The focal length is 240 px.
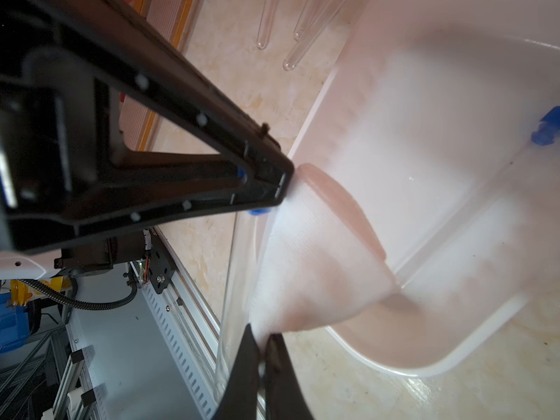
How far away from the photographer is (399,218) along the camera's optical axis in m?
0.22

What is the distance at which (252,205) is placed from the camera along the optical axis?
0.07 meters

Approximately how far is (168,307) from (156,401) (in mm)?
181

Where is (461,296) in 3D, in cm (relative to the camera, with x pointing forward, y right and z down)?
(19.7, 13.8, 6.2)

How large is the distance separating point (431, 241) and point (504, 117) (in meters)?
0.10

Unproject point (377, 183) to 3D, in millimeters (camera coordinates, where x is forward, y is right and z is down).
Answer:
(226, 89, -23)

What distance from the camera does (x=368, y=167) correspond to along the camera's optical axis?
0.754ft

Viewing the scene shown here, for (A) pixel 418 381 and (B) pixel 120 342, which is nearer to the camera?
(A) pixel 418 381

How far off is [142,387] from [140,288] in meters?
0.18

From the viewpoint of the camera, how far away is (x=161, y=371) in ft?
1.38

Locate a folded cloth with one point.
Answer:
[317,261]

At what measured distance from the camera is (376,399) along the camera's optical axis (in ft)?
0.76

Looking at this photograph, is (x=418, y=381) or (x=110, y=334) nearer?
(x=418, y=381)

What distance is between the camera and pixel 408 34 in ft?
0.70

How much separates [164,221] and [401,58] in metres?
0.24

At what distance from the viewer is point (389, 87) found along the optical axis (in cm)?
22.0

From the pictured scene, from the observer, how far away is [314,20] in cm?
25.8

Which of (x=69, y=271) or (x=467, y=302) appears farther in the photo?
(x=69, y=271)
